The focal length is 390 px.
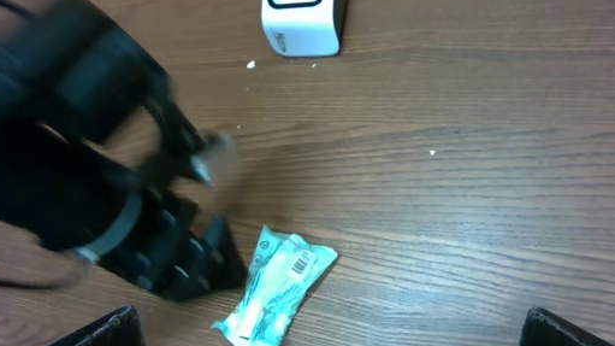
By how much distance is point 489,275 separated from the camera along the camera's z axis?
349 millimetres

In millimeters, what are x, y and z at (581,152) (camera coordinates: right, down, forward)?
(262, -20, 356)

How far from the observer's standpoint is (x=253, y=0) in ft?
1.86

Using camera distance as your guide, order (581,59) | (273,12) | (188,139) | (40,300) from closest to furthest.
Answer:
1. (188,139)
2. (581,59)
3. (273,12)
4. (40,300)

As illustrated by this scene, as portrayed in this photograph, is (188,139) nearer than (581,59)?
Yes

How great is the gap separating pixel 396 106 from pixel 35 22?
0.33 metres

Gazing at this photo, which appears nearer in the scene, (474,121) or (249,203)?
(474,121)

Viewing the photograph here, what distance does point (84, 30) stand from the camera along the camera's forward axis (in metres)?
0.20

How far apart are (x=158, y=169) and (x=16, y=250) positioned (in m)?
0.42

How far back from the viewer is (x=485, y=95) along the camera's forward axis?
1.334 feet

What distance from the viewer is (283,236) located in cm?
41.5

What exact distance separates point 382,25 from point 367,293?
31.8 cm

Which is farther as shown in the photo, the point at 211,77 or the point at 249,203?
the point at 211,77

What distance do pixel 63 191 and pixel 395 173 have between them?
0.30 m

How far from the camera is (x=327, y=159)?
17.54 inches

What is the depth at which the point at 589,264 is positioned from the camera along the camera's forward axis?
0.32 metres

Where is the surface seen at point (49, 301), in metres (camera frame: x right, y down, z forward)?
(-0.332, 0.167, 0.515)

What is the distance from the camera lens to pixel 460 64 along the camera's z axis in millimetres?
428

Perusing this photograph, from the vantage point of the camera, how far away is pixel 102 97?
0.703ft

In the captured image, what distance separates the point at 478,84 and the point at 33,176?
39.8 cm

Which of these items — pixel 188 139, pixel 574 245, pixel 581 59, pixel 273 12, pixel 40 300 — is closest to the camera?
pixel 188 139

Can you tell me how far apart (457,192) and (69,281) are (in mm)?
493

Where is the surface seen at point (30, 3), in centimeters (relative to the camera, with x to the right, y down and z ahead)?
(-51.9, -31.9, 77.0)
